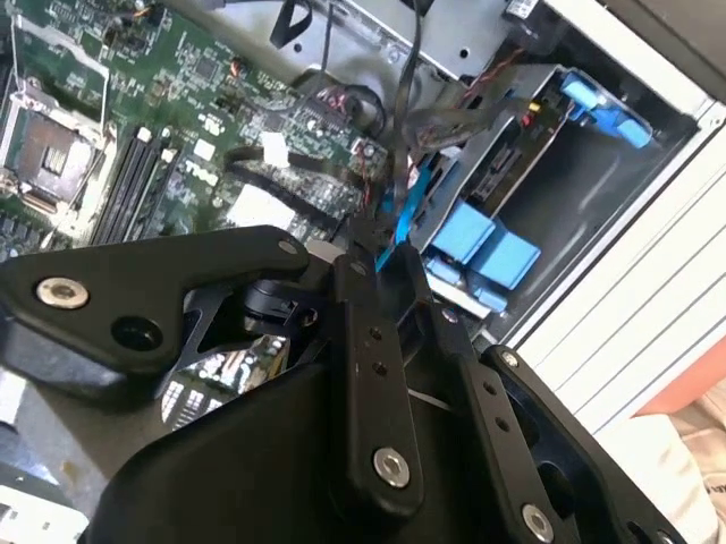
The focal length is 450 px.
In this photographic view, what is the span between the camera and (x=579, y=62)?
7.96 inches

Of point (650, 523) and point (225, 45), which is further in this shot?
point (225, 45)

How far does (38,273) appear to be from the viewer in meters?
0.067

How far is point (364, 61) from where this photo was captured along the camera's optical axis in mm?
327

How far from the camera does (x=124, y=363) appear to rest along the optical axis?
0.062m

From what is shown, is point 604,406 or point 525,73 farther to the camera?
point 604,406

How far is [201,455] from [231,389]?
15.70 inches

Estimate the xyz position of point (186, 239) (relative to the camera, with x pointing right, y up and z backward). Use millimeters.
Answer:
(-36, 7, -92)

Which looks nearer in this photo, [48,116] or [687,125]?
[687,125]

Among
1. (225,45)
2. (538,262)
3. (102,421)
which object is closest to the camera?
(102,421)

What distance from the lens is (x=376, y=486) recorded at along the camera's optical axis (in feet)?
0.198

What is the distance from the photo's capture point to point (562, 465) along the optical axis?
94 mm

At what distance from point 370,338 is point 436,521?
35 mm

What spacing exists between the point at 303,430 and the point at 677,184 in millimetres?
424

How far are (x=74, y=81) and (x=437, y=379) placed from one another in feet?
1.155

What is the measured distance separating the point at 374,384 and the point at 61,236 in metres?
0.385

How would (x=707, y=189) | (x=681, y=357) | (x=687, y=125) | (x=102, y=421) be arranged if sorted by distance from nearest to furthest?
(x=102, y=421) < (x=687, y=125) < (x=707, y=189) < (x=681, y=357)

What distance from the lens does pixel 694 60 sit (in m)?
0.181

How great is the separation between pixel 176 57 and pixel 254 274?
0.287 meters

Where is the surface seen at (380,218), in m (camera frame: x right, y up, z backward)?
(0.011, 0.033, -0.280)

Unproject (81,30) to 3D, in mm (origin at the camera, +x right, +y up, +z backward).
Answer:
(-194, 167, -306)

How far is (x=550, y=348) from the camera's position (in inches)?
17.61

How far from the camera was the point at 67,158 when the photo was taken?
0.339m
